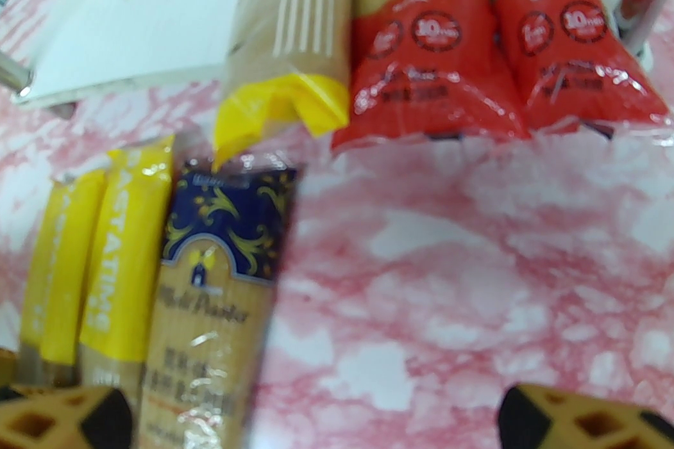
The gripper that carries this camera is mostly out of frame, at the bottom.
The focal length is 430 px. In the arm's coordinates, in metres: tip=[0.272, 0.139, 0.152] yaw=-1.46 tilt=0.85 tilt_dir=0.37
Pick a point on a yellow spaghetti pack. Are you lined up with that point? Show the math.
Yellow spaghetti pack: at (287, 63)
Where the gripper would land, going straight down: (392, 381)
Offset right in the image ≈ -0.023 m
Offset up in the image ≈ 0.128 m
Image right, in the arm's axes = (cos(yaw), sin(yaw)) = (cos(-1.46), sin(-1.46)) = (0.111, -0.994)
Image up, in the arm's axes = (-sin(yaw), cos(yaw)) = (0.994, 0.111)
Move = offset right × image right + offset up × image up = -0.023 × (0.111, -0.994) + 0.128 × (0.994, 0.111) = (0.125, 0.037) m
Target = tip + move = (0.272, 0.139) + (0.125, 0.037) = (0.397, 0.176) m
Distance to move = √(0.125² + 0.037²) = 0.130 m
Lined up (within 0.02 m)? 0.130 ≥ 0.02, so no
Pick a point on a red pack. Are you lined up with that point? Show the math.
Red pack: at (575, 74)
Where the gripper would land, going straight down: (392, 381)
Offset right in the image ≈ 0.093 m
Offset up in the image ≈ 0.111 m
Image right, in the arm's axes = (cos(yaw), sin(yaw)) = (cos(-1.46), sin(-1.46)) = (0.111, -0.994)
Image up, in the arm's axes = (-sin(yaw), cos(yaw)) = (0.994, 0.111)
Move = offset right × image right + offset up × image up = 0.093 × (0.111, -0.994) + 0.111 × (0.994, 0.111) = (0.121, -0.080) m
Target = tip + move = (0.272, 0.139) + (0.121, -0.080) = (0.393, 0.059) m
Distance to move = √(0.121² + (-0.080)²) = 0.145 m
Lined up (within 0.02 m)? 0.145 ≥ 0.02, so no
